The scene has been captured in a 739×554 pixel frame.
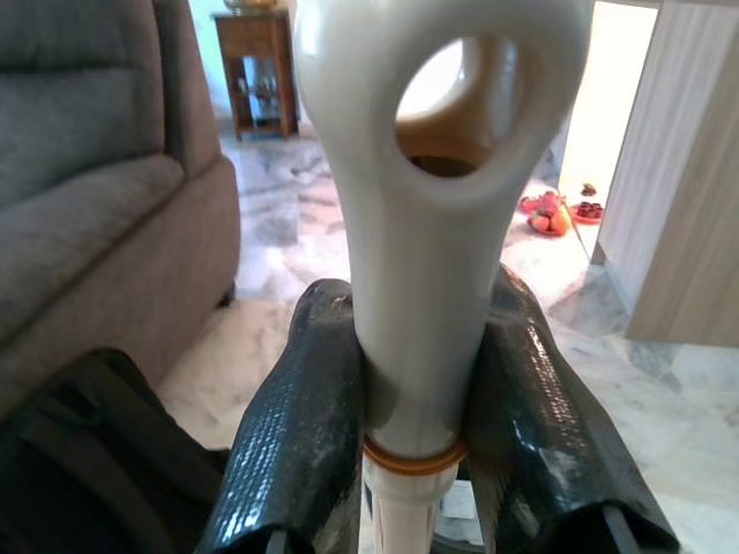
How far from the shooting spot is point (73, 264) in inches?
32.51

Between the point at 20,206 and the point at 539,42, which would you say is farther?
the point at 20,206

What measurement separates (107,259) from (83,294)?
0.248ft

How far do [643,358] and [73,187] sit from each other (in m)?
1.357

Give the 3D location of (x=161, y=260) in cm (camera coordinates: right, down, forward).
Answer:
(-43.8, -3.1, 96.7)

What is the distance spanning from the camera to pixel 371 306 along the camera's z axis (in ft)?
0.223

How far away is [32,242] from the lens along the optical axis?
2.681 feet

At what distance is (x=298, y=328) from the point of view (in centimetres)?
7.6

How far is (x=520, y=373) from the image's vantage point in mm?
65

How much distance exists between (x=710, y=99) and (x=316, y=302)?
117.5cm

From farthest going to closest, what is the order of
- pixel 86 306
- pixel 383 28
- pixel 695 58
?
pixel 695 58
pixel 86 306
pixel 383 28

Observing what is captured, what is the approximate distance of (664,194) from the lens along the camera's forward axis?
3.706 ft

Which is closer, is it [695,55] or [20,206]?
[20,206]

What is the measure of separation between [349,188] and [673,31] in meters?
1.457

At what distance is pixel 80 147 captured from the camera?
93.7 centimetres

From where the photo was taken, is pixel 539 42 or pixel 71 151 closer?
pixel 539 42

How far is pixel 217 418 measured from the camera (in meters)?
1.098

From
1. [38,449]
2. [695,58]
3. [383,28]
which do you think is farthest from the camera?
[695,58]

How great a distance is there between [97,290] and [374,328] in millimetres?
927

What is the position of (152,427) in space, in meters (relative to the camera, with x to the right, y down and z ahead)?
(-0.385, 0.265, 0.817)

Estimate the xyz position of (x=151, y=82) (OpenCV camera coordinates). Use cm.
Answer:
(-45.8, -39.7, 96.7)

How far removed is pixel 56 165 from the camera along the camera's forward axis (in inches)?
37.29

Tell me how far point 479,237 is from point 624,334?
1398 mm
